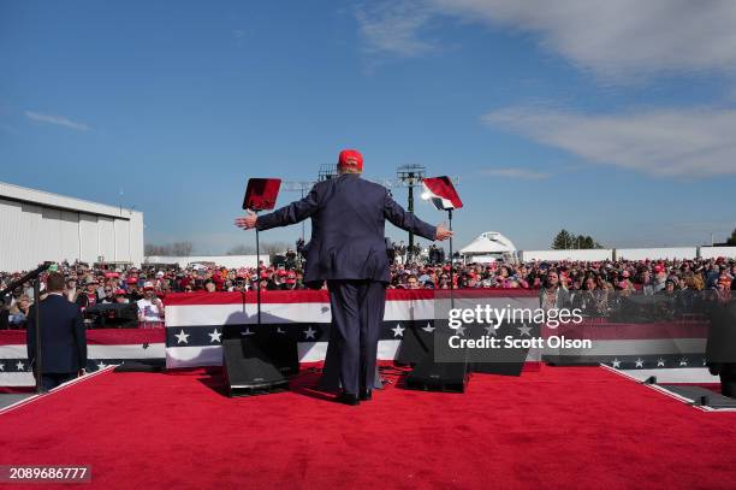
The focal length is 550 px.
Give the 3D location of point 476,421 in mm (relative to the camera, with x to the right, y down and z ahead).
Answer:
(744, 1208, 3736)

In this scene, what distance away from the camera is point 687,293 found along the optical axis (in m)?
7.64

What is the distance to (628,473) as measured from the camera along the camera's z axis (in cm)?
277

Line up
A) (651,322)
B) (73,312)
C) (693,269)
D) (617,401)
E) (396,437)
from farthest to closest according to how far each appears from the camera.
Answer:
(693,269) → (651,322) → (73,312) → (617,401) → (396,437)

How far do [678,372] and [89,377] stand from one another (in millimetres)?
7397

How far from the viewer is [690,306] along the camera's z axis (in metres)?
7.57

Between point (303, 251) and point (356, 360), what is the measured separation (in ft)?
3.69

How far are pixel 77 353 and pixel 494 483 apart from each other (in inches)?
187

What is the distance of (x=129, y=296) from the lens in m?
14.5

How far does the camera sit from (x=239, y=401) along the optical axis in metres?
4.50

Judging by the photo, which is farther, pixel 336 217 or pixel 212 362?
pixel 212 362

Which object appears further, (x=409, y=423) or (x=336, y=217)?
(x=336, y=217)

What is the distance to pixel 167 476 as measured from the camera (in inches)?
110

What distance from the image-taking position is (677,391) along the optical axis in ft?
14.9

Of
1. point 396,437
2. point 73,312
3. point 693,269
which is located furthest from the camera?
point 693,269

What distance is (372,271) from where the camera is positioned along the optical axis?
14.7 feet

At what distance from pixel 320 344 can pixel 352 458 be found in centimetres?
354

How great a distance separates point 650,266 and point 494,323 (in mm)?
21166

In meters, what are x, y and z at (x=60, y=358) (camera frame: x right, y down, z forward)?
(-3.14, 1.16, 5.59)

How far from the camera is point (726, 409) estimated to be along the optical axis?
3756mm

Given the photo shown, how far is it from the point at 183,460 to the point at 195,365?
3.46 meters

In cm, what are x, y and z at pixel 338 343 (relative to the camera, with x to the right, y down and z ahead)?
(-24, 82, 454)
